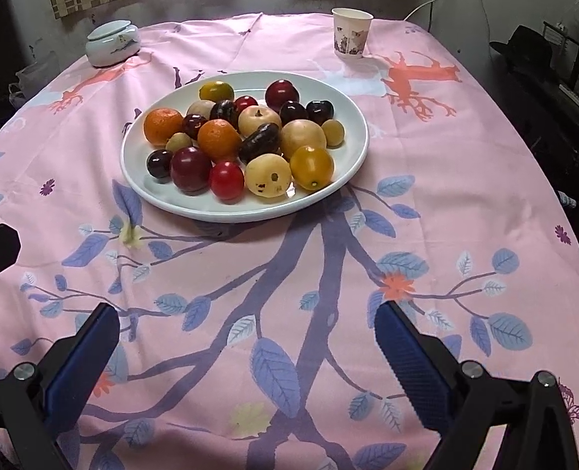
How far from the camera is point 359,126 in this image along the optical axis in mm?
298

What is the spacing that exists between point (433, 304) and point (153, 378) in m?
0.203

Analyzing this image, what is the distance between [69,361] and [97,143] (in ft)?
1.187

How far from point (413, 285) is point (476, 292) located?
5.6cm

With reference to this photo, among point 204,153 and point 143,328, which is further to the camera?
point 204,153

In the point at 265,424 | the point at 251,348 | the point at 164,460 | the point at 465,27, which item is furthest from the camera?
the point at 465,27

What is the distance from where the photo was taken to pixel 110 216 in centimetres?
26.2

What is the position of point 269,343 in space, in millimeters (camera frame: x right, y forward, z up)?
(-12, 199, -73)

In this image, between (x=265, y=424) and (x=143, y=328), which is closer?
(x=265, y=424)

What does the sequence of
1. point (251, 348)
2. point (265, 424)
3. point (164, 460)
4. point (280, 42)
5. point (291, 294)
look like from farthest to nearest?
point (280, 42), point (291, 294), point (251, 348), point (265, 424), point (164, 460)

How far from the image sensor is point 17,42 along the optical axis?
91.4cm

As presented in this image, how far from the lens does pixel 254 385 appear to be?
180 mm

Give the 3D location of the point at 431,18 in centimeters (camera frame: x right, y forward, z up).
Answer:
(60.0, 90.8, 83.2)

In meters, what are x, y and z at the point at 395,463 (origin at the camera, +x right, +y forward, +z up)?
(0.065, 0.132, -0.128)

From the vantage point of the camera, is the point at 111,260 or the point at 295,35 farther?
the point at 295,35

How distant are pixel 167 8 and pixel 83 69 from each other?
0.712 metres

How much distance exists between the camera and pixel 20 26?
86.8cm

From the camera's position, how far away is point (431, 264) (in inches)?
9.05

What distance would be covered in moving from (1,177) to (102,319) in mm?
435

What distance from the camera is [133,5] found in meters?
0.928

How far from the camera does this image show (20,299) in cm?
19.6

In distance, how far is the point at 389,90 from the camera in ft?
1.272

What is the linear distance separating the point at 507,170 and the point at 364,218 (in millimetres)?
203
